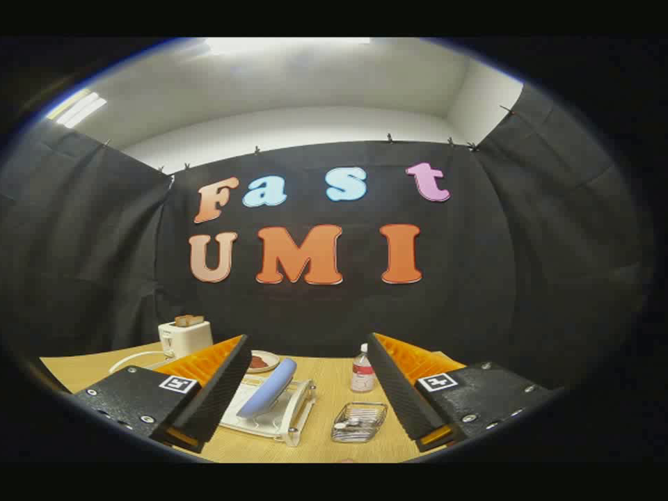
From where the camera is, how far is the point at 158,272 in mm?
945

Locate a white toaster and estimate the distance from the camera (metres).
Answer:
(186,337), 0.570 metres

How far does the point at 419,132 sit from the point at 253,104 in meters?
1.244

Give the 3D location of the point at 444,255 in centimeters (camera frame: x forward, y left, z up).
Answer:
(82.9, -43.9, -1.9)

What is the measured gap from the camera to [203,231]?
0.957 metres

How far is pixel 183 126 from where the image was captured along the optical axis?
1368 millimetres

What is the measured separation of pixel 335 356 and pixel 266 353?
25.7 centimetres

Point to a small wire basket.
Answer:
(359, 422)

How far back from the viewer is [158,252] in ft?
3.182

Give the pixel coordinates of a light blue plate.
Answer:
(268, 388)

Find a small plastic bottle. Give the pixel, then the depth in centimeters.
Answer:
(362,371), 46.3 centimeters

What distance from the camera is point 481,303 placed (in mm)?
766

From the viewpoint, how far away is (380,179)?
0.921m

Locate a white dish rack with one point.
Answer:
(289,417)

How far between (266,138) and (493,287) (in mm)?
1539

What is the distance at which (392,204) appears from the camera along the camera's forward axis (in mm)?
892

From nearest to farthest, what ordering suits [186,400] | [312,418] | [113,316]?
[186,400]
[312,418]
[113,316]

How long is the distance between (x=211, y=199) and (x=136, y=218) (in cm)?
46.9

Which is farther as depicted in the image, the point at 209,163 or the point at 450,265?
the point at 209,163

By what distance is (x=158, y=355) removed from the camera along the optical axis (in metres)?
0.544

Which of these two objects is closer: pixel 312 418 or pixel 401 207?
pixel 312 418

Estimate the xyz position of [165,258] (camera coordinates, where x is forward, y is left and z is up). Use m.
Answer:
(0.956, 0.872, -0.039)
